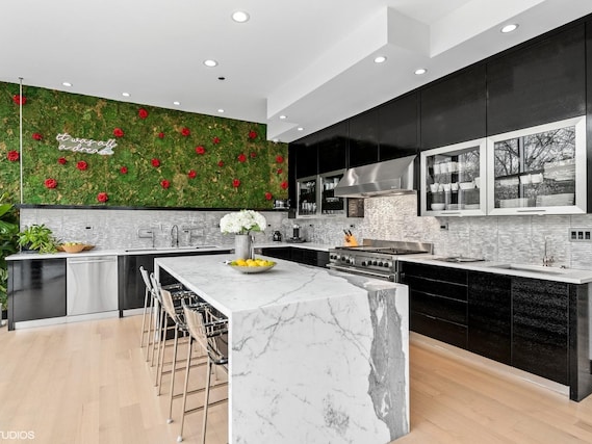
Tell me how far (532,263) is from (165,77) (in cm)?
439

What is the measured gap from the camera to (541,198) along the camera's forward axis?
2877 millimetres

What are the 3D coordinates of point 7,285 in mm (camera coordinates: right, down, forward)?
(-3439, 756, 3960)

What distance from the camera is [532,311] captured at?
2.68 meters

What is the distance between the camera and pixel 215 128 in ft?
19.0

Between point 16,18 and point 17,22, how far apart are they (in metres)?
0.07

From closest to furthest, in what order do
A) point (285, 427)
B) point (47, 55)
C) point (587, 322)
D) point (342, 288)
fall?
1. point (285, 427)
2. point (342, 288)
3. point (587, 322)
4. point (47, 55)

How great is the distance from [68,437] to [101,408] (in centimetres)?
33

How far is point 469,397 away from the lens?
2546mm

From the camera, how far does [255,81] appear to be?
4.29m

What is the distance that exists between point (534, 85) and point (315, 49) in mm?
1954

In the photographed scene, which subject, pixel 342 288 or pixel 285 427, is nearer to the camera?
pixel 285 427

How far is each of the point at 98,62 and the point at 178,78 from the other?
0.87 m

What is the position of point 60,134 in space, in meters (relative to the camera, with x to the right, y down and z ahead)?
(-3.26, -1.21, 4.64)

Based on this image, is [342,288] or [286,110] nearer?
[342,288]

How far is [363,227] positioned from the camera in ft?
16.9

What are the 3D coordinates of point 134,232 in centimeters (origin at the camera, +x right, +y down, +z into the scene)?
(-244, 16, 509)

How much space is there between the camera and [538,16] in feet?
8.33

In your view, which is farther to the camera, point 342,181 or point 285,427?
point 342,181

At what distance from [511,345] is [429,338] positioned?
87cm

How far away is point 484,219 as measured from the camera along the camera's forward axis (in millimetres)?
3588

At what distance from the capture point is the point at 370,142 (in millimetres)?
4521

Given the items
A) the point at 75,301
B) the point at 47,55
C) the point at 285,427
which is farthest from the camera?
the point at 75,301
